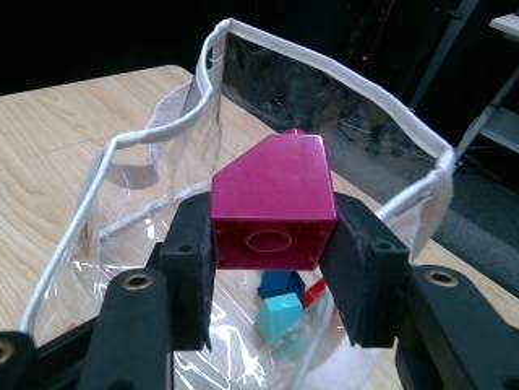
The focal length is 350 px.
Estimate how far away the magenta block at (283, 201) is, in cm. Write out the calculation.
Actual size ≈ 2.8 cm
Endpoints: (211, 201), (334, 201)
Size in the image = 334 − 211 = 123 px
Distance = focal length × actual size ÷ size in the image = 350 × 2.8 ÷ 123 = 8.0 cm
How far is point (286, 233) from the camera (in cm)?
8.7
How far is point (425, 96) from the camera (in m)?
1.91
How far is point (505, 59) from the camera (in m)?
1.56
